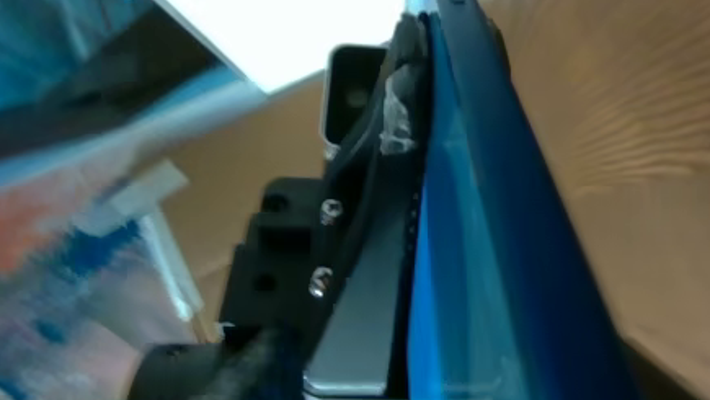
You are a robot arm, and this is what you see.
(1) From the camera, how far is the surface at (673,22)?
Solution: 331 mm.
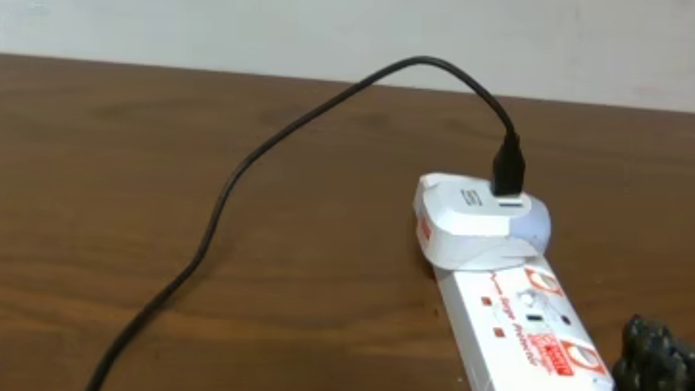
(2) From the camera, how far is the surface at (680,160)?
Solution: 570 mm.
